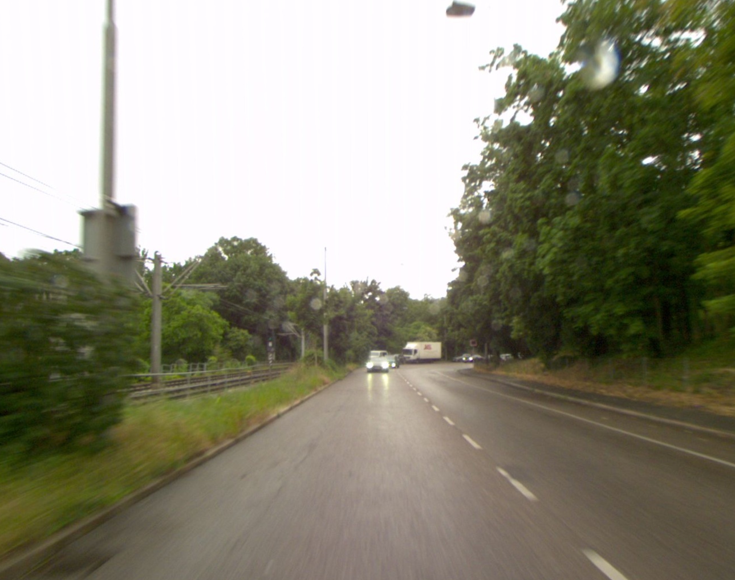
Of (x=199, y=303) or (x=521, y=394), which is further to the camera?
(x=199, y=303)

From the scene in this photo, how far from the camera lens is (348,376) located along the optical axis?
37.3 m

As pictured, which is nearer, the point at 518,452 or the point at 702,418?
the point at 518,452

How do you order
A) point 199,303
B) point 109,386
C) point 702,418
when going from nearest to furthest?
point 109,386, point 702,418, point 199,303

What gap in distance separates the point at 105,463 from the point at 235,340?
61726 mm

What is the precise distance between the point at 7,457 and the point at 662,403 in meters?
16.0

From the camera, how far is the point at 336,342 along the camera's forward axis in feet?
135

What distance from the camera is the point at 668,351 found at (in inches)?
813

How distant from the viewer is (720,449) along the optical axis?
893 cm

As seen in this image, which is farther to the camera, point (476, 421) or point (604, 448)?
point (476, 421)

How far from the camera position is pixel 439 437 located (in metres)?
9.95

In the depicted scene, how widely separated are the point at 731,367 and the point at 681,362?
2777 mm

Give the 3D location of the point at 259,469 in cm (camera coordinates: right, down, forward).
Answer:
(-163, 272, 757)

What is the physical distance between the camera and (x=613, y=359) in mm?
23590

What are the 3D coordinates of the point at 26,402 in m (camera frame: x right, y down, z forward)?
(-3.46, 1.15, 5.21)

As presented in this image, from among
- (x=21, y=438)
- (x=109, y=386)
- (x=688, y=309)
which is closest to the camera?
(x=21, y=438)

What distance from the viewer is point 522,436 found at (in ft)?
33.3

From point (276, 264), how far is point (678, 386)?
65556 millimetres

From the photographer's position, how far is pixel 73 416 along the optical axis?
562cm

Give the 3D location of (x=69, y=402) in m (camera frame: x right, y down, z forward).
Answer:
(-3.12, 1.19, 5.37)

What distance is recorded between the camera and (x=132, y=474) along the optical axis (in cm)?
612

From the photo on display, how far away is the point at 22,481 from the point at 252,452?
4.55 meters

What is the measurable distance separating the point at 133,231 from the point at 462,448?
6.22m
